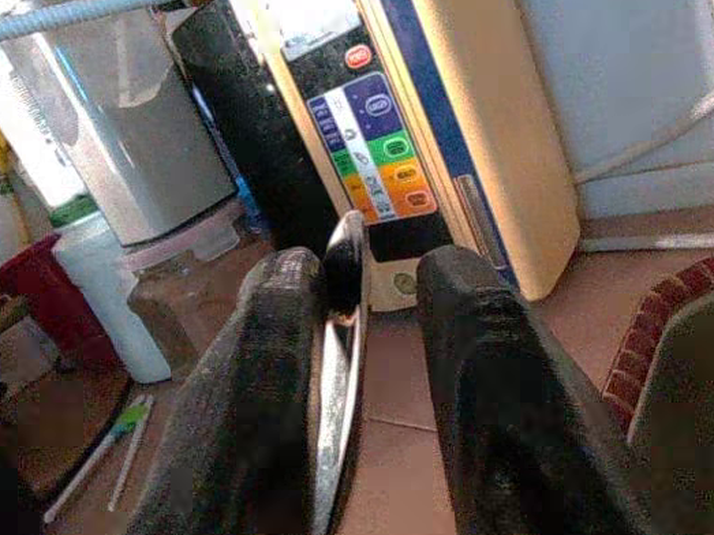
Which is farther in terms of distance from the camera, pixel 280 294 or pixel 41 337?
pixel 41 337

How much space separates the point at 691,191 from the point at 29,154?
573 millimetres

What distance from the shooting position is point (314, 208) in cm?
42.7

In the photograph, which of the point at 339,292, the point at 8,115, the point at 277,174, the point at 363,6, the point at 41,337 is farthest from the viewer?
the point at 41,337

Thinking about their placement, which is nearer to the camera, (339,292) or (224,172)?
(339,292)

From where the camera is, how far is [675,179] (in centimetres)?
42.3

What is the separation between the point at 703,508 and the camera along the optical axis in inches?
13.39

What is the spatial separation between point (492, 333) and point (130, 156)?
0.408 m

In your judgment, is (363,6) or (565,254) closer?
(363,6)

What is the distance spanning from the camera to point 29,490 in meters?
0.394

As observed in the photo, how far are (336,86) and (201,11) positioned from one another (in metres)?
0.132

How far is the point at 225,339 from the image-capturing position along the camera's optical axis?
7.0 cm

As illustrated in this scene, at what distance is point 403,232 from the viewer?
1.269 feet

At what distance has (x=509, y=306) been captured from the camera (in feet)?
0.241

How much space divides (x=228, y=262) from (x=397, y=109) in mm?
182

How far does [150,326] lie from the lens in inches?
18.23

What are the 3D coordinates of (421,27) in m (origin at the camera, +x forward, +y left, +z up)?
(0.306, -0.036, 0.136)

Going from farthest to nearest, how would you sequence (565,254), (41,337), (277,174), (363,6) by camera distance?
(41,337)
(277,174)
(565,254)
(363,6)

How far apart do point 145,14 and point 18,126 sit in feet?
0.565

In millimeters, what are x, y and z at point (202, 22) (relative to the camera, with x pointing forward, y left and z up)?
(403, 117, 185)

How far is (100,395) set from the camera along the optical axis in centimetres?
57.9

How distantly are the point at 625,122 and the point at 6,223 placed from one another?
744 millimetres

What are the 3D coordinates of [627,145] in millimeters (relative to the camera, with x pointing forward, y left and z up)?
(432, -213, 97)
